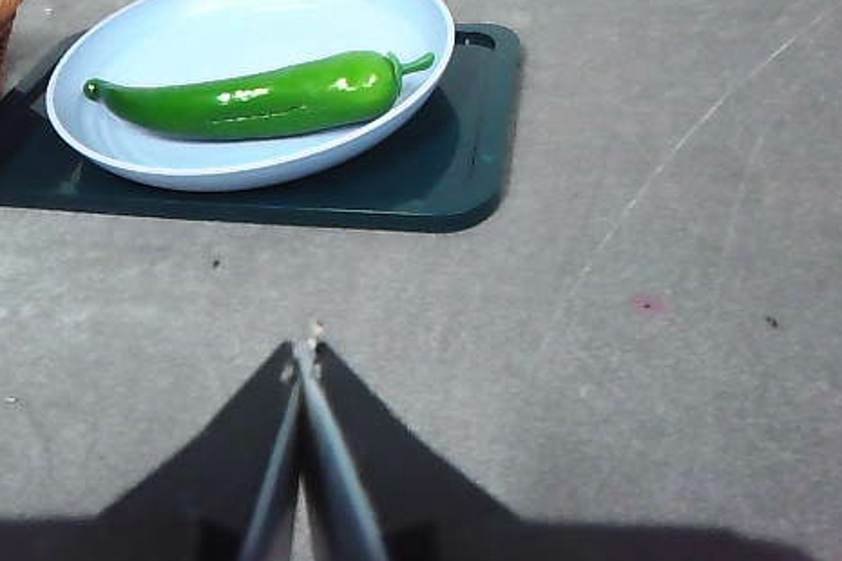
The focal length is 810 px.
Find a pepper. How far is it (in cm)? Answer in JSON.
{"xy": [254, 98], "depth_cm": 36.1}
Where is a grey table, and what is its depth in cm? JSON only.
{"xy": [650, 373], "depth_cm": 25.4}
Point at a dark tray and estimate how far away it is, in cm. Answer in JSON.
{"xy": [460, 161], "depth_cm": 34.4}
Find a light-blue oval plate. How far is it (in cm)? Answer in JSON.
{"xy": [163, 28], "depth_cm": 45.6}
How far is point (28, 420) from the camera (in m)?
0.275
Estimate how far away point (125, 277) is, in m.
0.325
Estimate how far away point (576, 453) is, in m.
0.236
